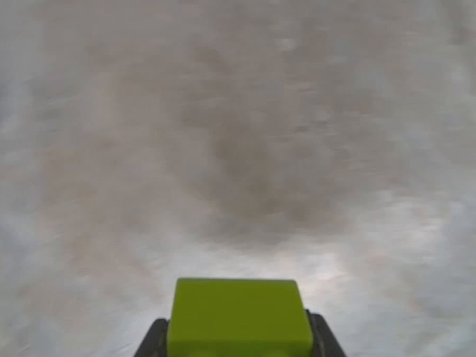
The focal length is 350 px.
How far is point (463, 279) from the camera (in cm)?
12.5
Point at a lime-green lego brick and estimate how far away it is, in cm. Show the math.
Position in the image: (241, 337)
Edges: (167, 352), (311, 352)
Size in the image = 311 - 167 = 144 px
True size ≈ 3.1 cm
Distance = focal length * true size / size in the image = 350 * 3.1 / 144 = 7.5 cm
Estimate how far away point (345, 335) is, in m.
0.133
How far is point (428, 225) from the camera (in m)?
0.123
